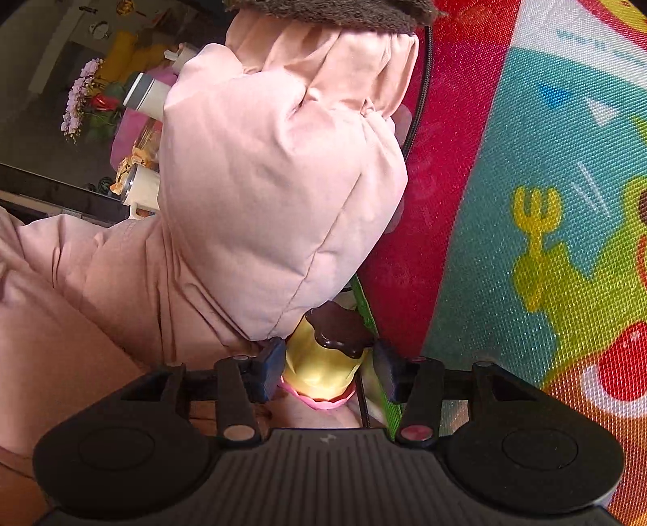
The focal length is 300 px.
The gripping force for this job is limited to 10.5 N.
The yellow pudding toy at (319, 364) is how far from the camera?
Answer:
Around 13.9 cm.
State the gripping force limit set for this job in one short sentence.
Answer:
The gripping force limit is 10.5 N.
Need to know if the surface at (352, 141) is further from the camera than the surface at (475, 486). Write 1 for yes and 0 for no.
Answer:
1
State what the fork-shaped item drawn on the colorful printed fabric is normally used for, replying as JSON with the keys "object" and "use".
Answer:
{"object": "fork", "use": "picking up and eating food"}
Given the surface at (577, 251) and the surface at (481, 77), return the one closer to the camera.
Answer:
The surface at (577, 251), I think.
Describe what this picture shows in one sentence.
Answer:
A black two-fingered gripper reaches toward a small yellow toy with a brown top, which lies between puffy pink fabric and a colorful cartoon-printed surface.
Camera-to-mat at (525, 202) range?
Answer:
It's about 10.5 cm away.
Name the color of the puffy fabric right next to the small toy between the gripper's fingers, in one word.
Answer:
Pink
